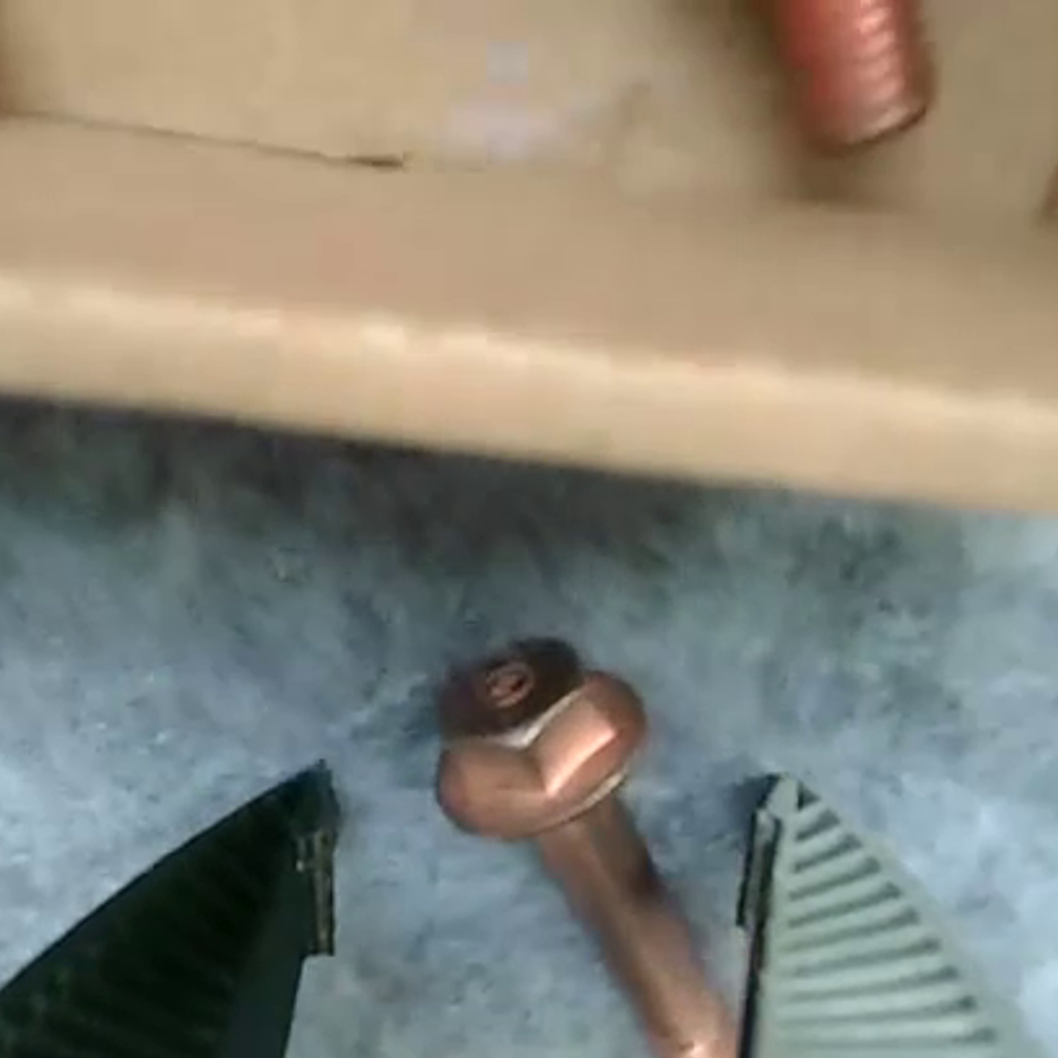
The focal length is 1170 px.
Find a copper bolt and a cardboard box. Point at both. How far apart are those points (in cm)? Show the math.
Copper bolt: at (856, 53), depth ≈ 8.8 cm
Cardboard box: at (503, 227), depth ≈ 7.9 cm
Offset in the image plane ≈ 3.1 cm
Depth offset = 8.8 − 7.9 = 0.9 cm
Distance = √(offset in the image plane² + depth offset²) = √(3.1² + 0.9²) = 3.2 cm
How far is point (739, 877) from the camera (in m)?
0.133
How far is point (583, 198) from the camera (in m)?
0.092
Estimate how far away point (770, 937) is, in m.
0.100
